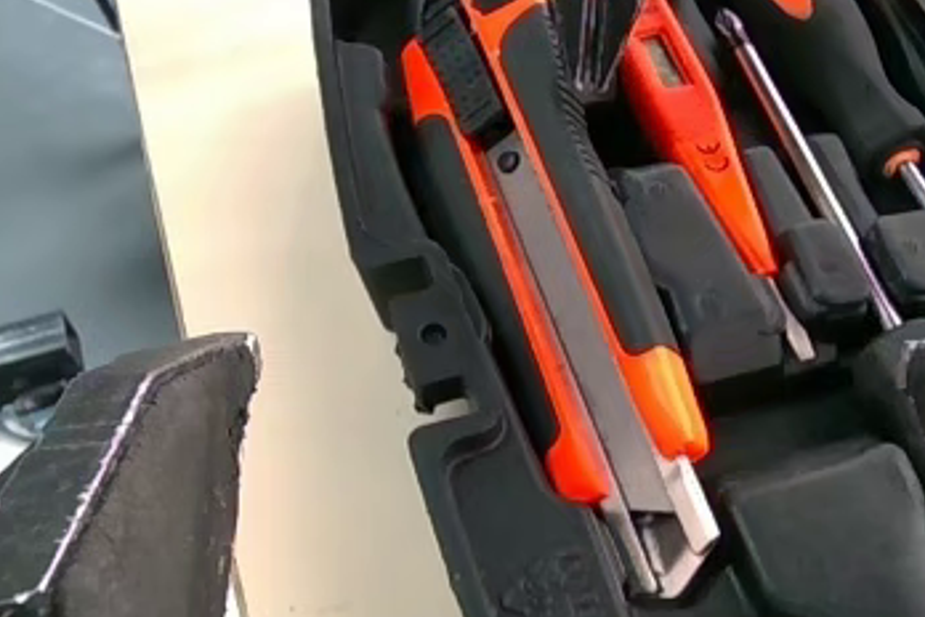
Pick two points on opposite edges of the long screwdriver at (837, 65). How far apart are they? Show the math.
Actual size ≈ 2.1 cm
Endpoints: (791, 94), (872, 43)
Apparent size = √((872 − 791)² + (94 − 43)²) = 96 px
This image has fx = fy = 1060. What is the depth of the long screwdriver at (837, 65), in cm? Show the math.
Depth = focal length × actual size ÷ apparent size = 1060 × 2.1 ÷ 96 = 23.2 cm
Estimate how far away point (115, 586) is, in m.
0.066
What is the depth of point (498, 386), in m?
0.186
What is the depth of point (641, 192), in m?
0.213
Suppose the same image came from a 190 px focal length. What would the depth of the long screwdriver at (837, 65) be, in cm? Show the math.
Depth = focal length × actual size ÷ apparent size = 190 × 2.1 ÷ 96 = 4.2 cm
